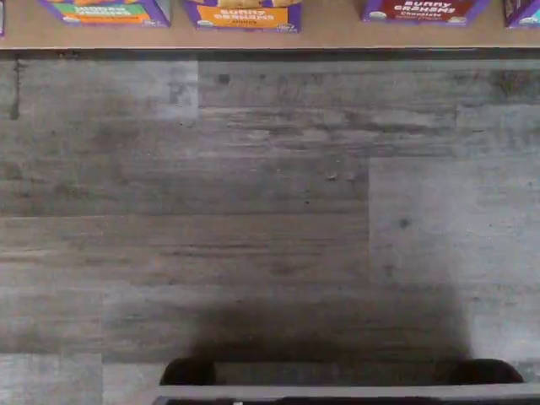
(1) Report the depth value at the spot at (329, 255). (Unit: centimetres) No need to be exact. Tell me briefly.
Solution: Close to 74 cm.
(2) If you measured straight from the spot at (329, 255) to the spot at (340, 210) with a ruler, what would you get (centimetres)? No need to be exact. Tell me briefly.
Solution: Straight line: 7 cm.
(3) Depth estimate for the spot at (3, 191), please. (Unit: centimetres) No need to be exact. Tell me briefly.
Solution: 75 cm, roughly.
(4) What's the range from the camera to the spot at (84, 21) (centimetres)? No need to be exact. Tell me briefly.
Solution: 65 cm, roughly.
(5) Distance of the spot at (110, 77) from camera < 34 cm? (yes/no)
Solution: No.
